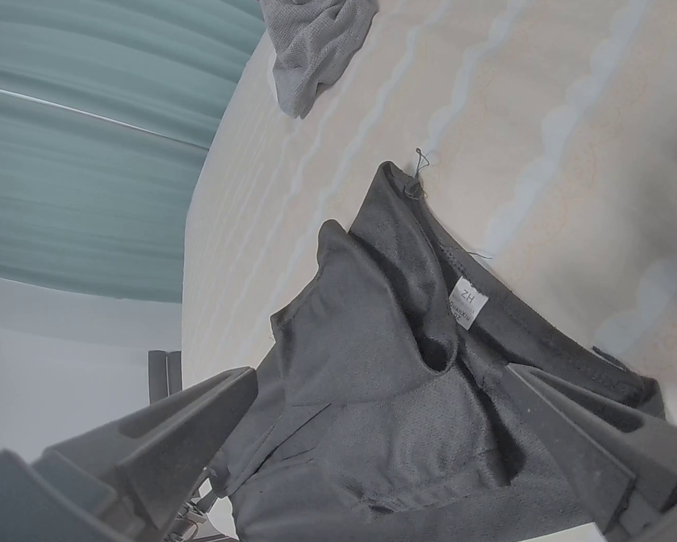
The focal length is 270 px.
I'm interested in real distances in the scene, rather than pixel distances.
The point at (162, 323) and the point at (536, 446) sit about 2.800 m from each other.
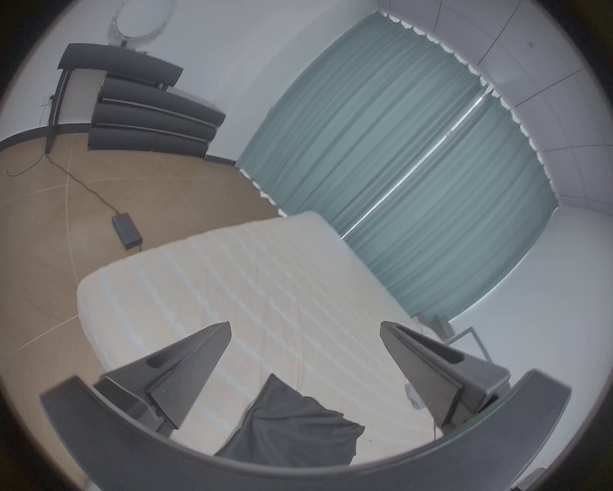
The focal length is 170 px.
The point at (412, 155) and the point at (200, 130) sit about 2.066 m from each other.
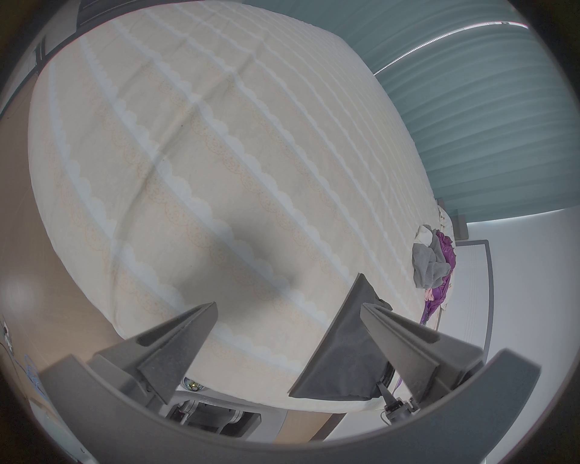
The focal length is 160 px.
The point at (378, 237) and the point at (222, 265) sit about 0.302 m from each other.
